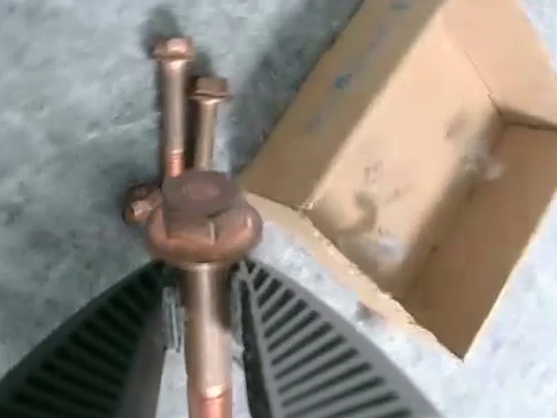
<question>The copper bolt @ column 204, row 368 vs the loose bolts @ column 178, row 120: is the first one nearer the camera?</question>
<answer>Yes.</answer>
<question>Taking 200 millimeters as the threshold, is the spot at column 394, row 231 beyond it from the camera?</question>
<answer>Yes.</answer>
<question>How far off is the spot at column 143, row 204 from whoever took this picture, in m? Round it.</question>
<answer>Close to 0.24 meters.</answer>
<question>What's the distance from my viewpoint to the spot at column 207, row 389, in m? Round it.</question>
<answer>Approximately 0.13 meters.</answer>
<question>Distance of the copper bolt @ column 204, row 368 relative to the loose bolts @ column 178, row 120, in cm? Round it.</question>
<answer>The distance is about 14 centimeters.</answer>
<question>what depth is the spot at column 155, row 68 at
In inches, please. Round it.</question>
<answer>Depth: 10 inches.</answer>
